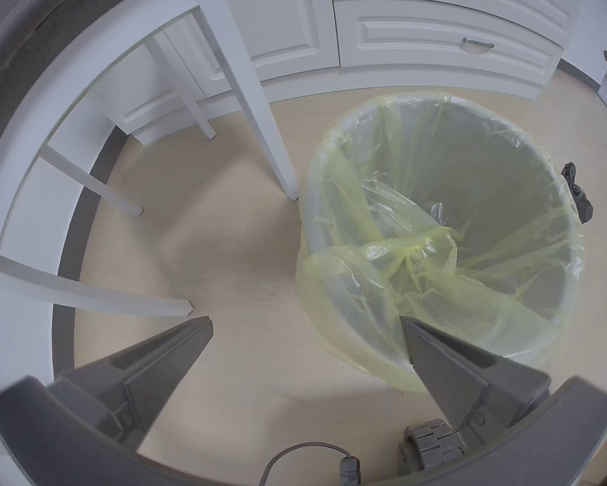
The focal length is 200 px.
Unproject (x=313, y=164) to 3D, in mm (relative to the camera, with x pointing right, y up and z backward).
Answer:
(7, 55, -134)

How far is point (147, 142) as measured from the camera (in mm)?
610

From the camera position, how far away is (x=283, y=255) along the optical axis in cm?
37.5

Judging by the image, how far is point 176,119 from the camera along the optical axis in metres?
0.538

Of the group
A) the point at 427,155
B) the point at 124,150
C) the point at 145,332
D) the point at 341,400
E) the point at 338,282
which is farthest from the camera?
the point at 124,150

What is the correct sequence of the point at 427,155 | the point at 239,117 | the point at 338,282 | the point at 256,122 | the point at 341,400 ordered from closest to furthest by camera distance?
the point at 338,282 < the point at 427,155 < the point at 256,122 < the point at 341,400 < the point at 239,117

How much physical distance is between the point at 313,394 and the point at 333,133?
1.221 ft

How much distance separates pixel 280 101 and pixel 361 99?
24.7 centimetres

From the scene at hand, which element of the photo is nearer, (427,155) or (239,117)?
(427,155)

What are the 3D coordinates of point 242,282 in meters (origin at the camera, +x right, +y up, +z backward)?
(-0.117, -0.078, -0.374)

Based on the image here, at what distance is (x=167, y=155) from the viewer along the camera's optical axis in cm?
55.5

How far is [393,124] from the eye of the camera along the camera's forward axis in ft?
0.510

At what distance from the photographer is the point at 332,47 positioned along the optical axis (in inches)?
13.92

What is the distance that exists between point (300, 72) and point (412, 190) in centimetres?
47.1

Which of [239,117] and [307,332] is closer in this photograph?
[307,332]

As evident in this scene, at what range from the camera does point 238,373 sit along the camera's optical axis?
0.323 m

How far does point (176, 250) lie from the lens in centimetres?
42.7

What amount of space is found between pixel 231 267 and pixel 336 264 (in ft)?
1.057

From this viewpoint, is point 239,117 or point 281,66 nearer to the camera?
point 281,66

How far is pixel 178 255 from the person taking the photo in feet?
1.386

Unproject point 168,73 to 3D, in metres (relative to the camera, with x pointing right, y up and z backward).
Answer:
(-0.316, 0.388, -0.305)

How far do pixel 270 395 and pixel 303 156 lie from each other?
19.43 inches

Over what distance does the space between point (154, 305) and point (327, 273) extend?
32.9 cm
